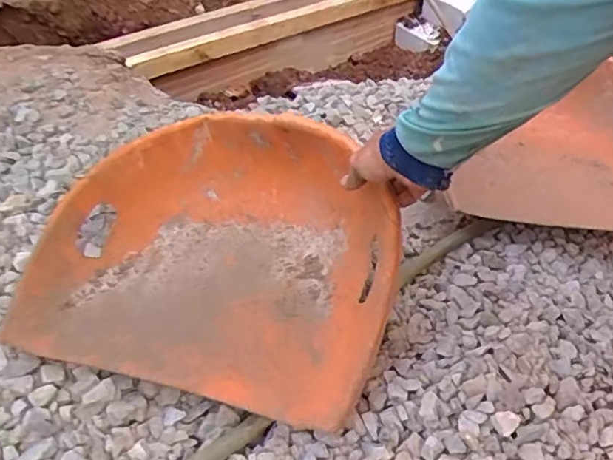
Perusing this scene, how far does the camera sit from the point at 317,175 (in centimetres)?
77.1

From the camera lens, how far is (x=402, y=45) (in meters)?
2.064

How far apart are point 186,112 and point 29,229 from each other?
0.386 meters

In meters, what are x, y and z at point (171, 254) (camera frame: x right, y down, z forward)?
(-0.175, 0.031, 0.759)

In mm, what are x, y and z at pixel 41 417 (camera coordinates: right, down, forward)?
(-253, 179, 564)

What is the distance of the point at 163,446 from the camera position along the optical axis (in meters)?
0.568

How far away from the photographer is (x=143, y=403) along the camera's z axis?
0.591 metres

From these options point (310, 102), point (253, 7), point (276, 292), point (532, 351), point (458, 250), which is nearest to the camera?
point (532, 351)

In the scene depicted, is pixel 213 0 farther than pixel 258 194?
Yes

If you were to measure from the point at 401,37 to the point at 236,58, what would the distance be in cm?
65.5

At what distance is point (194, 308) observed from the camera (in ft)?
2.143

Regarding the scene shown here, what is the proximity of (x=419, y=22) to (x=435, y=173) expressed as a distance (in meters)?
1.756

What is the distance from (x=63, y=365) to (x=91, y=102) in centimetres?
58.1

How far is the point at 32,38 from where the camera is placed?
1.721m

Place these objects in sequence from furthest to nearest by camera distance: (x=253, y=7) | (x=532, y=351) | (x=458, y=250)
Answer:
(x=253, y=7), (x=458, y=250), (x=532, y=351)

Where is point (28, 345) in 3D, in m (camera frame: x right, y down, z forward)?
(-0.280, 0.116, 0.596)

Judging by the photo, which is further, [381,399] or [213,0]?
[213,0]

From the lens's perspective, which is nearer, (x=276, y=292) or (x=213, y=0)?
(x=276, y=292)

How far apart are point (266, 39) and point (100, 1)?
51.2cm

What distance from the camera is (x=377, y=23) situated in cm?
207.7

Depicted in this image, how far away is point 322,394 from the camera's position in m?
0.551

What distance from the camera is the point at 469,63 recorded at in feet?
1.312

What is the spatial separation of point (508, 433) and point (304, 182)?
415mm
